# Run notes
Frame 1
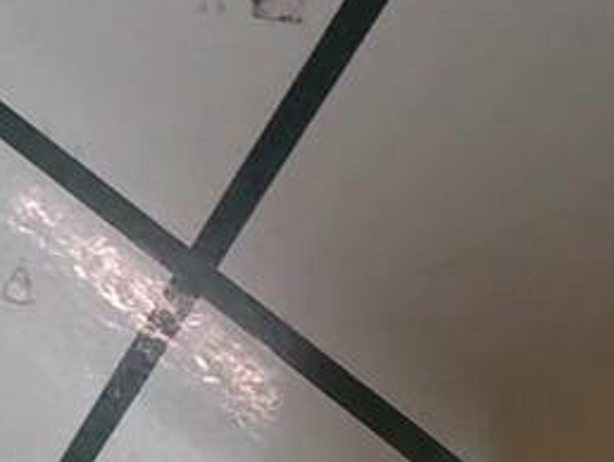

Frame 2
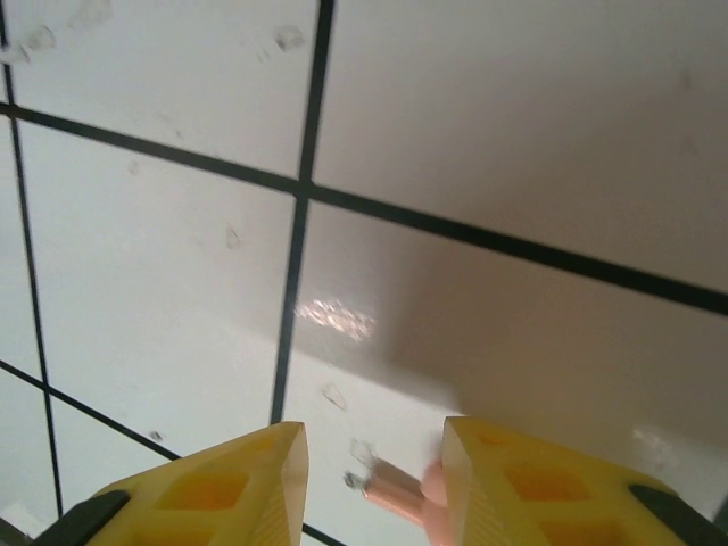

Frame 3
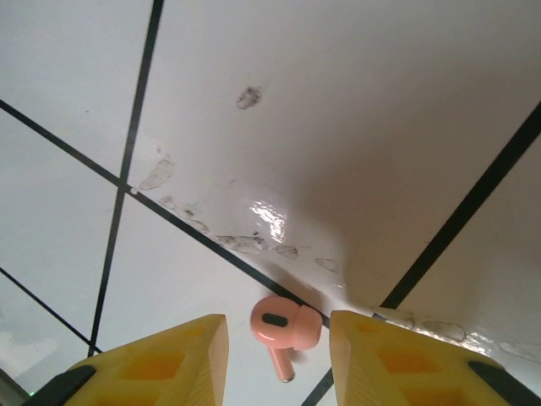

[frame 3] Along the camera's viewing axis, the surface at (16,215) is 16 centimeters out.
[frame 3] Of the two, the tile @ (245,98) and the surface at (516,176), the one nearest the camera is the surface at (516,176).
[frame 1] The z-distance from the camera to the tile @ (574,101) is 9 centimeters.
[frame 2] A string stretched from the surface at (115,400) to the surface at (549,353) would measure 14 centimeters.
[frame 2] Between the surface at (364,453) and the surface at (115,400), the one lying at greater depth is the surface at (115,400).
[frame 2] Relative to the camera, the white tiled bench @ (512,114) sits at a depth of 8 centimeters.
